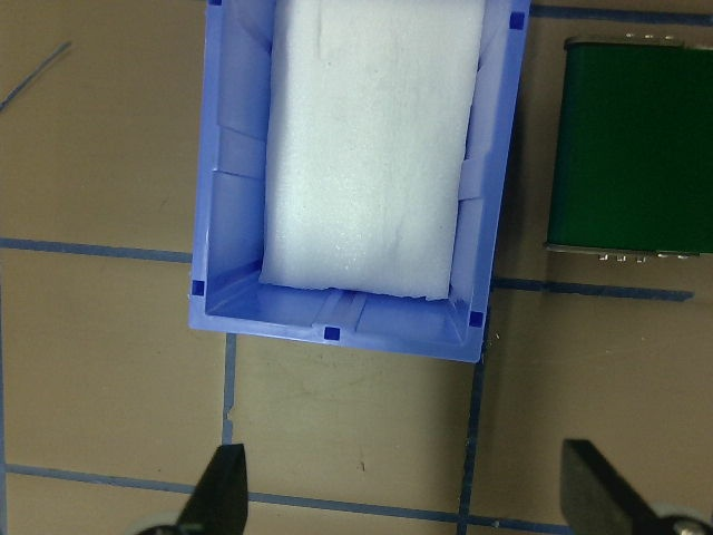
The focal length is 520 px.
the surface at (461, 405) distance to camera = 49.6 cm.
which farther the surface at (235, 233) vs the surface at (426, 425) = The surface at (426, 425).
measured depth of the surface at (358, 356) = 49.6 cm.
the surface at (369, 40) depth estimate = 42.7 cm.
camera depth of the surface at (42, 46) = 47.7 cm.
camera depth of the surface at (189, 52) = 46.8 cm.
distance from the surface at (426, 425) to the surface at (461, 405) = 4.0 cm.
